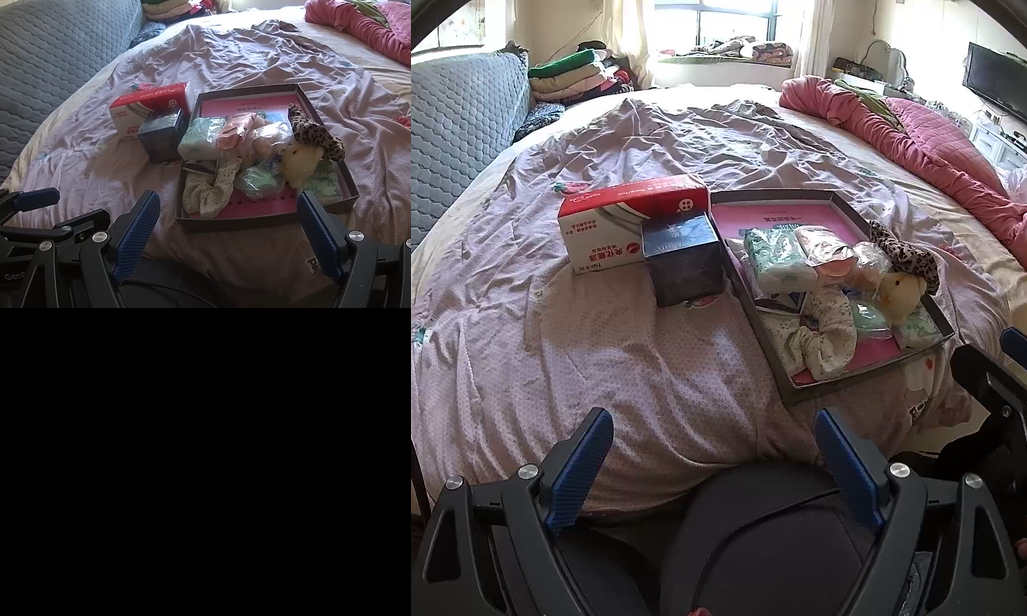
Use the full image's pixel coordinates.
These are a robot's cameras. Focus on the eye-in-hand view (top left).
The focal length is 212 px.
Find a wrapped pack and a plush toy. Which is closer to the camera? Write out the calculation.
Wrapped pack: pixel (201, 138), depth ≈ 27.1 cm
Plush toy: pixel (301, 164), depth ≈ 23.8 cm
Depths: 23.8 < 27.1
Closer: plush toy
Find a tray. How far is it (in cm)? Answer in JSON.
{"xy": [234, 222], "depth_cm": 22.6}
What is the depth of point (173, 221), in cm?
25.2
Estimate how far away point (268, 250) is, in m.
0.23
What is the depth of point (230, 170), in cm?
24.5
